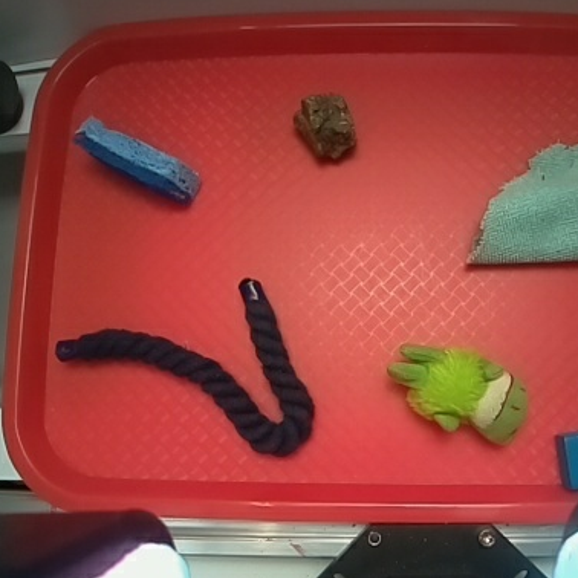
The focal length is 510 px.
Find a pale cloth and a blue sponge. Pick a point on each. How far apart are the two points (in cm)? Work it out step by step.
Pale cloth: at (565, 208), depth ≈ 29.5 cm
Blue sponge: at (136, 156), depth ≈ 30.2 cm
Gap in the image plane ≈ 26.1 cm
Depth gap = 30.2 - 29.5 = 0.7 cm
Total distance = sqrt(gap in the image plane^2 + depth gap^2) = sqrt(26.1^2 + 0.7^2) = 26.1 cm
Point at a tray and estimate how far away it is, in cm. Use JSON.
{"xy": [349, 497], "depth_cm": 29.3}
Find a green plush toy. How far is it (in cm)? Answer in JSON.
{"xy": [459, 390], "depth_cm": 29.0}
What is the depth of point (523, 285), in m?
0.314
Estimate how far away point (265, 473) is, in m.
0.305
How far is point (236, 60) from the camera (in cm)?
33.1
